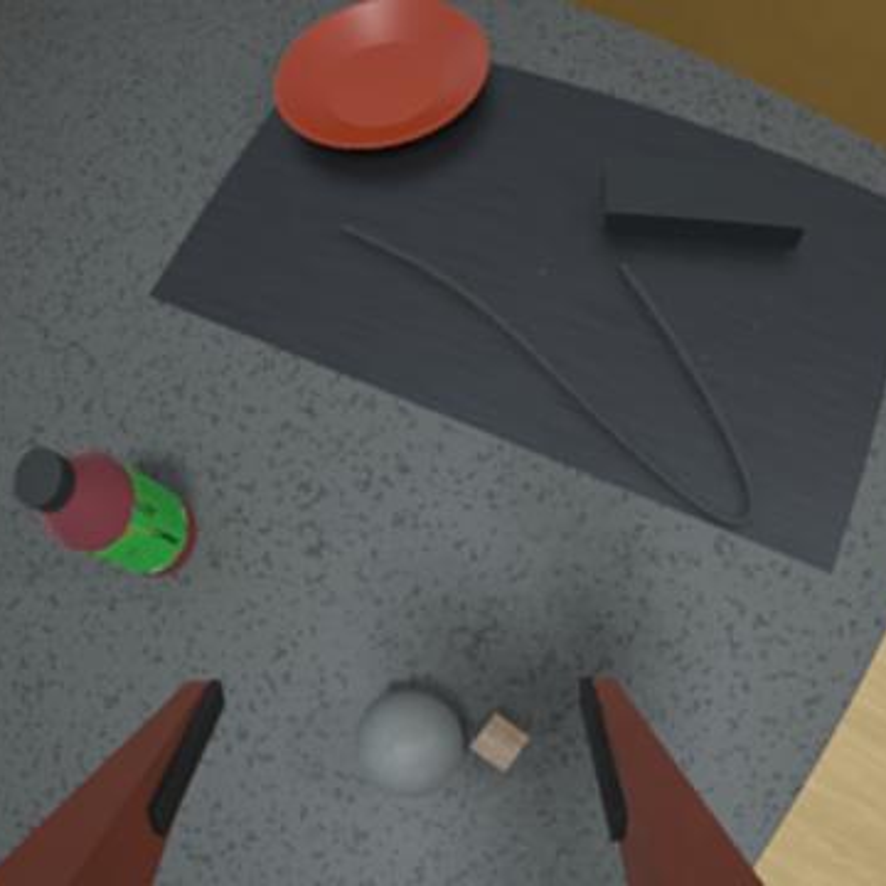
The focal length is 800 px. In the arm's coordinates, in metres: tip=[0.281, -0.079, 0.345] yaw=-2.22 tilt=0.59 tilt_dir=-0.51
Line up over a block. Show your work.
Block: at (500, 742)
Going straight down, the gripper lands at: (496, 692)
Offset right in the image ≈ 0.004 m
Offset up in the image ≈ -0.026 m
Image right, in the arm's axes = (cos(yaw), sin(yaw)) = (cos(-2.22), sin(-2.22)) = (-0.605, -0.797)
Image up, in the arm's axes = (-sin(yaw), cos(yaw)) = (0.797, -0.605)
Move = offset right × image right + offset up × image up = 0.004 × (-0.605, -0.797) + (-0.026) × (0.797, -0.605) = (-0.023, 0.013) m
New position = tip + move = (0.281, -0.079) + (-0.023, 0.013) = (0.258, -0.066) m
Length of the move = √((-0.023)² + 0.013²) = 0.026 m
Lined up to begin with (within 0.02 m)? 0.026 ≥ 0.02, so no
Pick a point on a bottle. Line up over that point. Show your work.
Bottle: at (107, 510)
Going straight down, the gripper lands at: (496, 692)
Offset right in the image ≈ -0.185 m
Offset up in the image ≈ 0.087 m
Image right, in the arm's axes = (cos(yaw), sin(yaw)) = (cos(-2.22), sin(-2.22)) = (-0.605, -0.797)
Image up, in the arm's axes = (-sin(yaw), cos(yaw)) = (0.797, -0.605)
Move = offset right × image right + offset up × image up = -0.185 × (-0.605, -0.797) + 0.087 × (0.797, -0.605) = (0.181, 0.095) m
New position = tip + move = (0.281, -0.079) + (0.181, 0.095) = (0.462, 0.016) m
Length of the move = √(0.181² + 0.095²) = 0.204 m
Lined up to begin with (within 0.02 m)? 0.204 ≥ 0.02, so no
